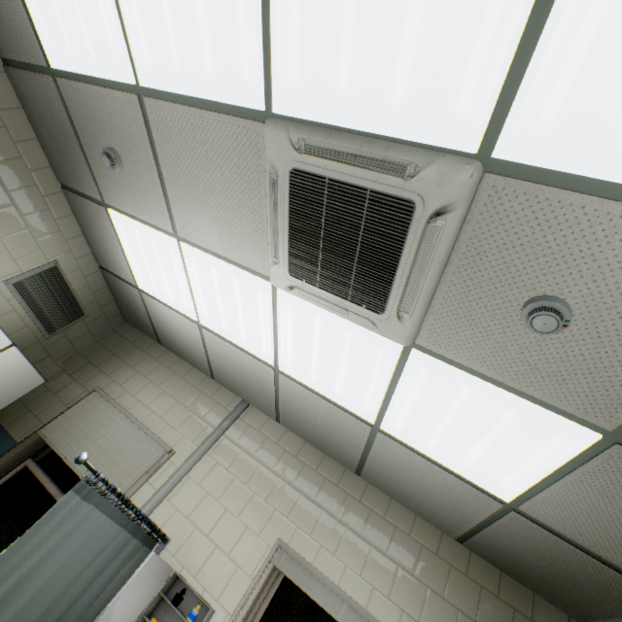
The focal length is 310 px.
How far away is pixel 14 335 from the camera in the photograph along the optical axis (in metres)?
3.44

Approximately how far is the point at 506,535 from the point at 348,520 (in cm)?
127

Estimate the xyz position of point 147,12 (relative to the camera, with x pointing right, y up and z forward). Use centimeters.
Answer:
(-83, 151, 157)

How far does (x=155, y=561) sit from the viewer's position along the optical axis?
2.21m

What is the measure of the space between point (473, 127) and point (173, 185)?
75.9 inches

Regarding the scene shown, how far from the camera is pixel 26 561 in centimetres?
132

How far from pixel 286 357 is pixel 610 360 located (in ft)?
6.57

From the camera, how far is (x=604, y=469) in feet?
5.16

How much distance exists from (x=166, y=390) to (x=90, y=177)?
2.38 m

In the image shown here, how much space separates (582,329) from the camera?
1275 mm

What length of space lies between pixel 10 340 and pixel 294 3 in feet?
11.7

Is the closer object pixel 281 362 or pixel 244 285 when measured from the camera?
pixel 244 285

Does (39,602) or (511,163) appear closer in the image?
(511,163)

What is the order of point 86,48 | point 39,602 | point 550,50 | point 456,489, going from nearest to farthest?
point 550,50 < point 39,602 < point 86,48 < point 456,489

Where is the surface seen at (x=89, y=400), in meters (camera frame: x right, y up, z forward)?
(-2.52, -1.03, 3.55)

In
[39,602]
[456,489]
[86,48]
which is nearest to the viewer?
[39,602]

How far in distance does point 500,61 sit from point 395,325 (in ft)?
3.74

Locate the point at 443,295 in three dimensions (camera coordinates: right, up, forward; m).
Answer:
(0.65, 0.07, 1.53)

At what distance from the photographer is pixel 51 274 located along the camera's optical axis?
3494 mm

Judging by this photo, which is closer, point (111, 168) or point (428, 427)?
point (428, 427)

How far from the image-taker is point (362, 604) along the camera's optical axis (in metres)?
2.45

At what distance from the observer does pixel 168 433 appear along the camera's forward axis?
133 inches

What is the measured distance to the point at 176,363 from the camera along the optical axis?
4066 millimetres
